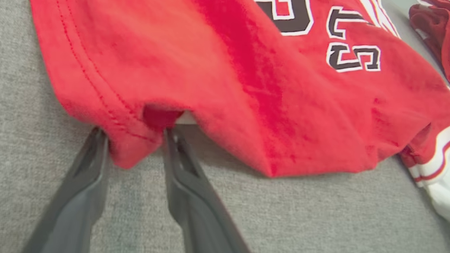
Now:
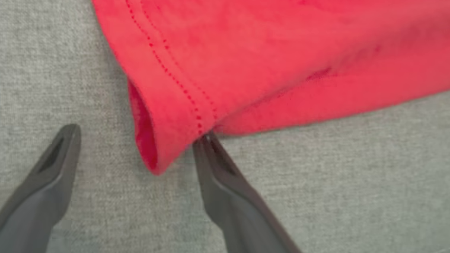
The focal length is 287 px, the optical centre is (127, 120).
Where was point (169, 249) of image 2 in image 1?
out of view
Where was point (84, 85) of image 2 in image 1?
out of view
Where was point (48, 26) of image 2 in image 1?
out of view
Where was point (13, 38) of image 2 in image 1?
out of view
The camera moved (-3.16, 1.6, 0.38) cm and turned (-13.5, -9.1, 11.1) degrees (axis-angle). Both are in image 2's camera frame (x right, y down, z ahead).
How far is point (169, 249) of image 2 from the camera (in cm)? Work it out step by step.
Match in image 1: out of view, so can't triangulate
Depth by eye ≈ 9.9 cm
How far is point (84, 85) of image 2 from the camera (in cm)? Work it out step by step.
Match in image 1: out of view, so can't triangulate
Depth by eye ≈ 9.9 cm
